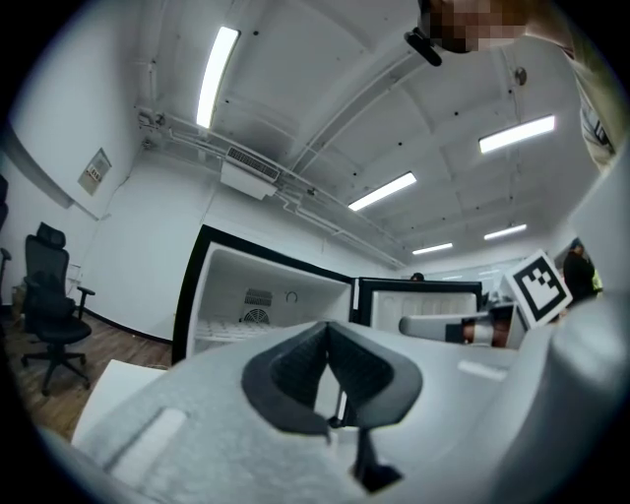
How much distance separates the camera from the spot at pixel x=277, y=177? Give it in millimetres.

2290 millimetres

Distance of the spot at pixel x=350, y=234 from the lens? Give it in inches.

140 inches

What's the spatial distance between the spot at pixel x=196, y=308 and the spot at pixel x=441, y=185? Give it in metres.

4.09 metres

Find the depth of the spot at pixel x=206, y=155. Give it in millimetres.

2122 millimetres

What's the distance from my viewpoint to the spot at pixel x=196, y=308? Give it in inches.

7 inches

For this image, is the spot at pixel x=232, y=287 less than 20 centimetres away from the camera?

nope

